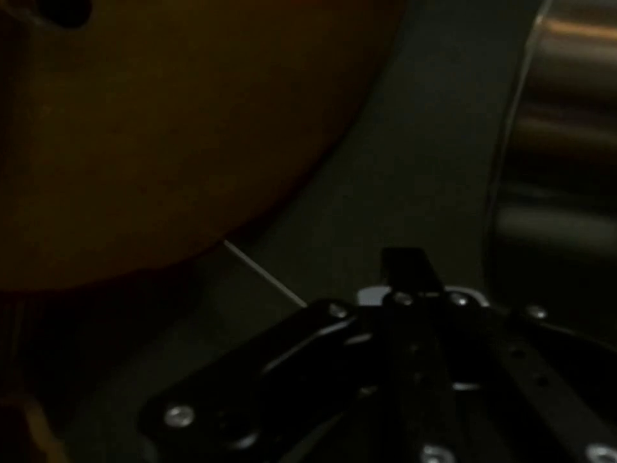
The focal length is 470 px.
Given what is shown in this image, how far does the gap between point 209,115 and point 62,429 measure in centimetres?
74.6

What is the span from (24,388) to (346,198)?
0.799 meters

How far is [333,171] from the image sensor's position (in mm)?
1011

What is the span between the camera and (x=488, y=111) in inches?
36.60

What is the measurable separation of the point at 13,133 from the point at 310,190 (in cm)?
55.9

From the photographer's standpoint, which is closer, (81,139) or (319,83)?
(81,139)

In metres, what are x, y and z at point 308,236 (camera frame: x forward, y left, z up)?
(0.973, -0.001, -0.011)

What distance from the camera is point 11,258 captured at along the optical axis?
659 mm

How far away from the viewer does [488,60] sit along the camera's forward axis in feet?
3.188

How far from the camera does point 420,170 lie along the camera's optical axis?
943 mm

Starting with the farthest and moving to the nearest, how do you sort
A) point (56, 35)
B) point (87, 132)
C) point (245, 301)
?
point (245, 301) → point (87, 132) → point (56, 35)

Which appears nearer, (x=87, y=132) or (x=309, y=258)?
(x=87, y=132)

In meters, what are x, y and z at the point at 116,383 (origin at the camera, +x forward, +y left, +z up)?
(1.024, 0.416, -0.329)

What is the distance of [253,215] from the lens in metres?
0.944

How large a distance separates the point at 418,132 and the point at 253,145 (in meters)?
0.350

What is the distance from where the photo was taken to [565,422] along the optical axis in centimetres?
7.4

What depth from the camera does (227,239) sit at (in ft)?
3.043
